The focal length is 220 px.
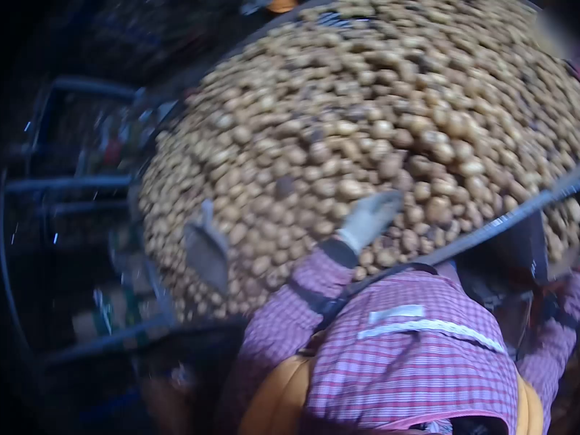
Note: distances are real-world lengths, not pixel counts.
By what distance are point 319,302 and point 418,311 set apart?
0.215m

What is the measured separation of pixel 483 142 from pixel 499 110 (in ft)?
0.402

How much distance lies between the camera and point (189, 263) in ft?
2.355

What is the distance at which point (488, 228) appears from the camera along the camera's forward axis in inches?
14.61

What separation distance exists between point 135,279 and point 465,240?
1.637m

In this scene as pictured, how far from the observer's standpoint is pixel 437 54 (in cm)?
36.5

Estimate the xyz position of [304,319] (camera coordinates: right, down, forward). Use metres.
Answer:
(0.023, 0.180, 0.363)

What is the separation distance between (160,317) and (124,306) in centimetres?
28.3

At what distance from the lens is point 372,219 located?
37.7cm

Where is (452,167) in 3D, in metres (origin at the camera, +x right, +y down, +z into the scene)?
(0.354, -0.114, 0.387)

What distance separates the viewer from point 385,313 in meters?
0.232

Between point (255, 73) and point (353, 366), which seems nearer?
point (353, 366)

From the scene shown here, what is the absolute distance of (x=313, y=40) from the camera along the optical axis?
56.0 centimetres

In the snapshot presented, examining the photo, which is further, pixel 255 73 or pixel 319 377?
pixel 255 73

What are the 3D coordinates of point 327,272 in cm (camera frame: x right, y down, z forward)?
(6.3, 9.4, 36.9)

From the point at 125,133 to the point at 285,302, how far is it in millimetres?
2537

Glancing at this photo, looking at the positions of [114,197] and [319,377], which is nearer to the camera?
[319,377]

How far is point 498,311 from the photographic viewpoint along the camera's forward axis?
0.425m

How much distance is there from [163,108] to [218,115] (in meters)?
1.954

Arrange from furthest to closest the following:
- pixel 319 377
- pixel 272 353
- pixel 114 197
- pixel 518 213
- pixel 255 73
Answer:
1. pixel 114 197
2. pixel 255 73
3. pixel 518 213
4. pixel 272 353
5. pixel 319 377

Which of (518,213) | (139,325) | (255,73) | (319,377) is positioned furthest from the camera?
(139,325)

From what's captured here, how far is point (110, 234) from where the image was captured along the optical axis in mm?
1595

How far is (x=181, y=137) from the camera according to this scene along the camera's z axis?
2.732 feet
